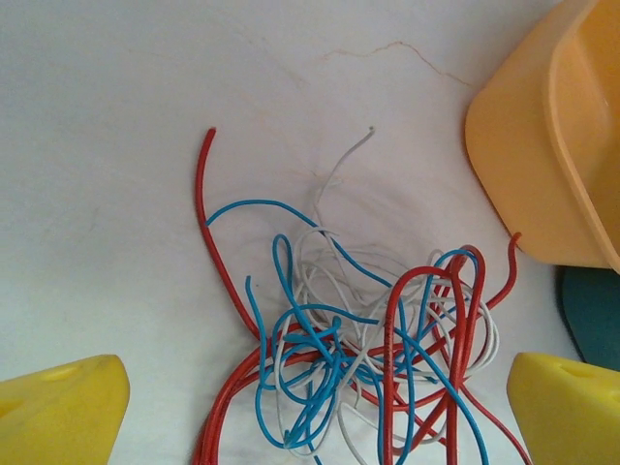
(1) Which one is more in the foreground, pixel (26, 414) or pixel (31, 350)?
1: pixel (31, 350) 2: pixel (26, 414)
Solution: 2
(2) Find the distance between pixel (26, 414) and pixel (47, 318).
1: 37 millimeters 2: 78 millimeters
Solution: 2
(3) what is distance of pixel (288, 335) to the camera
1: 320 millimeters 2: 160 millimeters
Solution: 2
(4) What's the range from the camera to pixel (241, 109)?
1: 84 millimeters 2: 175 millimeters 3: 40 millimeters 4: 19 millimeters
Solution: 2
